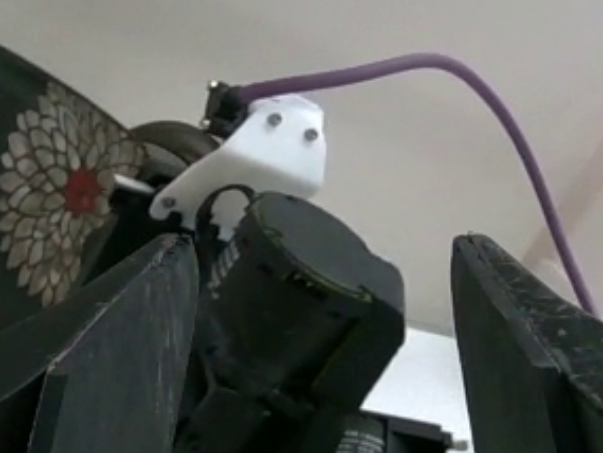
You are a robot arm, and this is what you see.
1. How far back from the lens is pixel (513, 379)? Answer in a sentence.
Its depth is about 9.6 centimeters.
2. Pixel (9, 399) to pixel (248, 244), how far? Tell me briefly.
Close to 21.2 centimeters.
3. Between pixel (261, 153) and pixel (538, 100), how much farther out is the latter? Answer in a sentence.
Pixel (538, 100) is 65.1 centimeters farther back.
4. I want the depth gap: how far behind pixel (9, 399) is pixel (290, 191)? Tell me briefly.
Just about 28.8 centimeters.
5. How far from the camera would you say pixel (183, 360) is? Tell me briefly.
Around 14.4 centimeters.
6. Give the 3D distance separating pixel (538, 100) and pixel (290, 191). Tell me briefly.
Roughly 71.9 centimeters in a straight line.
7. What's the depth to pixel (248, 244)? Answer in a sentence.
Pixel (248, 244) sits about 29.1 centimeters away.
